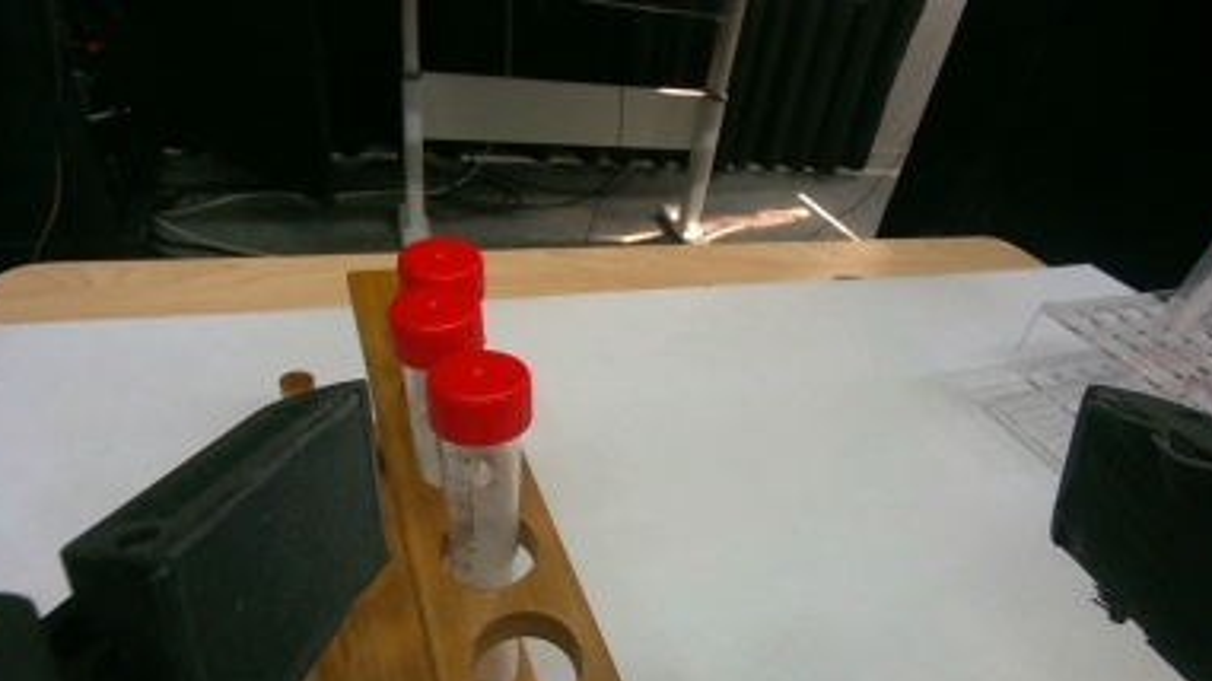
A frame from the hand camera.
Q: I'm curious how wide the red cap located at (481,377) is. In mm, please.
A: 19 mm
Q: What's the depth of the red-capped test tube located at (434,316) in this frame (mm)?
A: 151 mm
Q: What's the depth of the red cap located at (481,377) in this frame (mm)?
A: 136 mm
